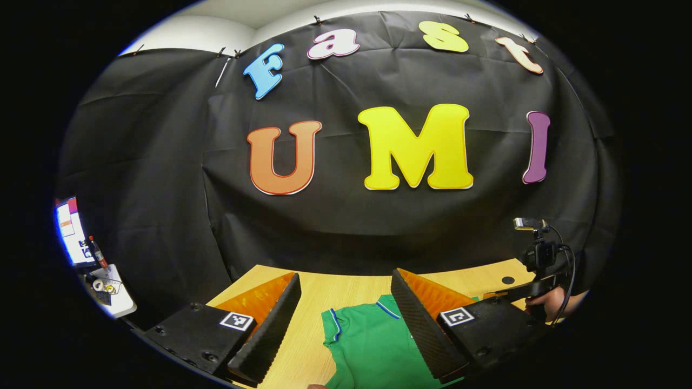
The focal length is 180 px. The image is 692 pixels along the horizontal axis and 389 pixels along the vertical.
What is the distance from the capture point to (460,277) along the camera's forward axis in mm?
396

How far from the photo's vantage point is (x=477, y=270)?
430 millimetres

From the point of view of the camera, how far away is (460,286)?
35.5 cm
